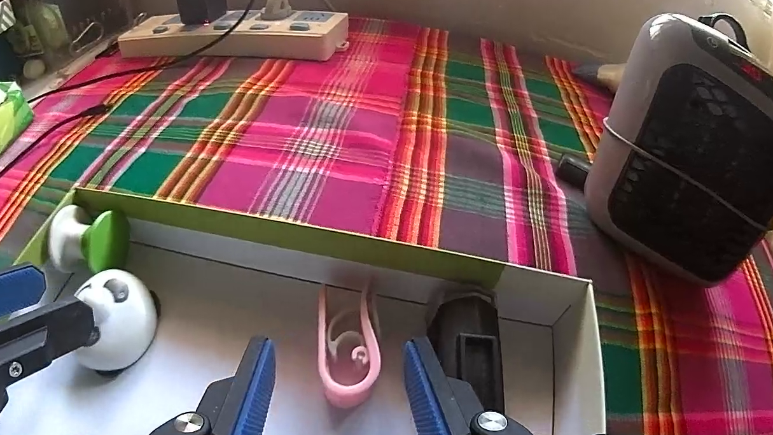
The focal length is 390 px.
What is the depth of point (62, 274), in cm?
16.5
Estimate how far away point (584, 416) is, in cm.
10.3
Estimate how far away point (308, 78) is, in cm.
29.3
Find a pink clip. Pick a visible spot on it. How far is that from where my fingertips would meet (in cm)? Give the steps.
Where the fingertips would meet: at (338, 357), depth ≈ 12.9 cm
Pink clip: at (350, 372), depth ≈ 13.1 cm
Forward = object depth - fingertip depth = 13.1 - 12.9 = 0.2 cm
Right of the fingertips ≈ 0.4 cm
Down from the fingertips ≈ 0.6 cm
Total distance = √(forward² + right² + down²) = √(0.2² + 0.4² + 0.6²) = 0.7 cm
